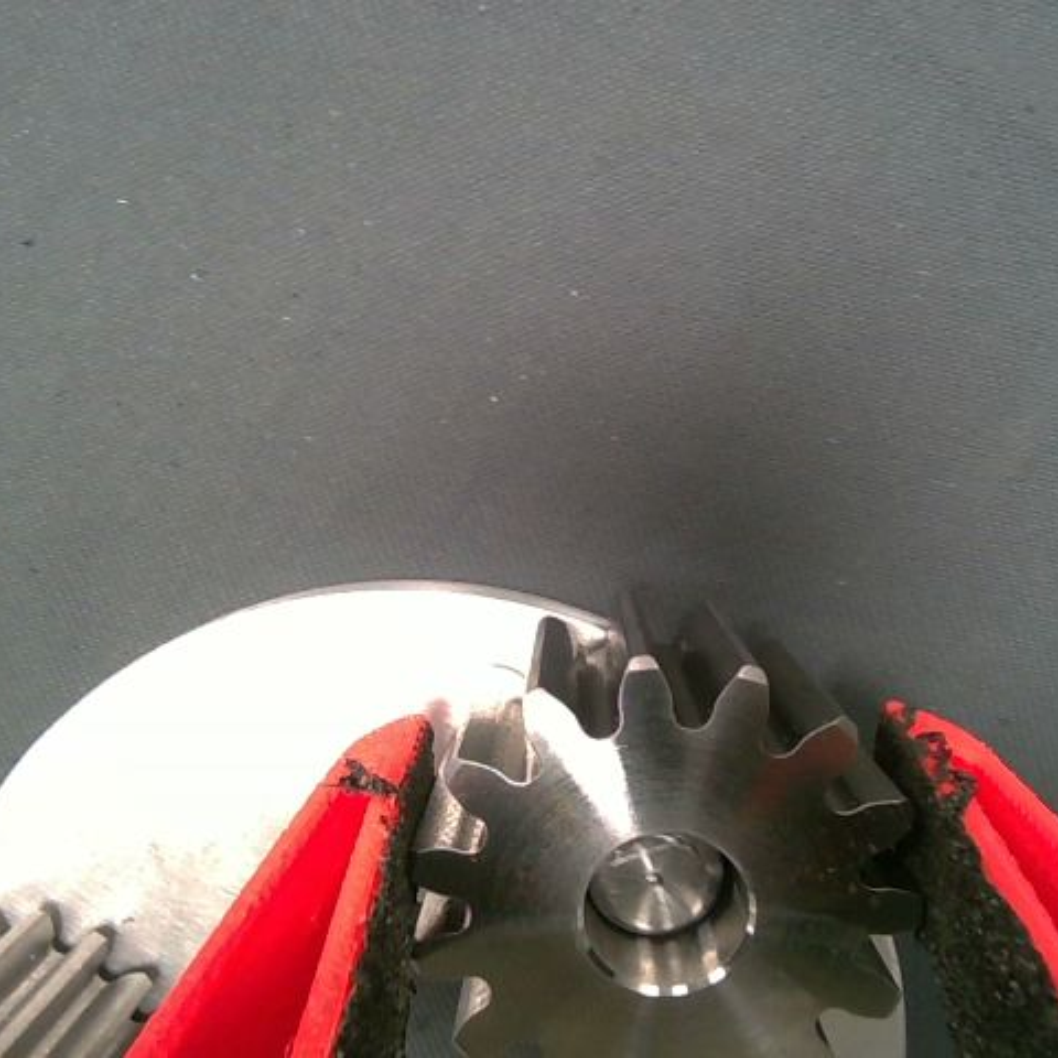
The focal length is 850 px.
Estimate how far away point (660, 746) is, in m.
0.077
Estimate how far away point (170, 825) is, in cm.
10.8
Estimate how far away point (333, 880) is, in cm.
7.2
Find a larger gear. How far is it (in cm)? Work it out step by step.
Position in the image: (655, 827)
Opposite edges: (422, 832), (902, 832)
Apparent size = 902 - 422 = 480 px
Actual size ~ 4.5 cm
Distance from the camera = focal length * actual size / apparent size = 850 * 4.5 / 480 = 8.0 cm
